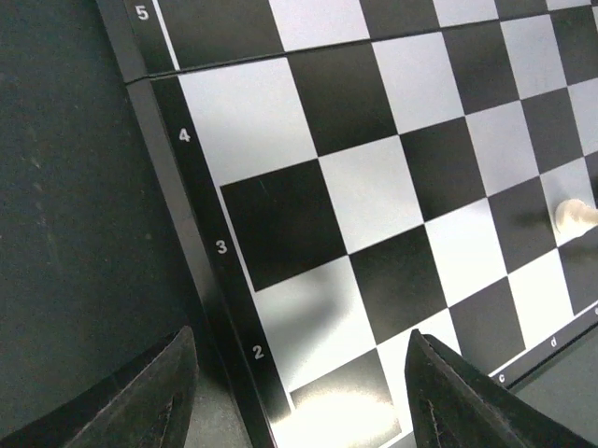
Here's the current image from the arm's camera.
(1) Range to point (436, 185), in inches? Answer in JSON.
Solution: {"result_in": 5.0}
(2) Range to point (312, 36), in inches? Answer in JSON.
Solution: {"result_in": 4.4}
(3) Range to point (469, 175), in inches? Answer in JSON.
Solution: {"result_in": 5.2}
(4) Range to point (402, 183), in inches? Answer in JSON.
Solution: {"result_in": 4.8}
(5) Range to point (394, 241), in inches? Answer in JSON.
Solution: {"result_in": 4.7}
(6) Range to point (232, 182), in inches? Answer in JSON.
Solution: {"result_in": 4.0}
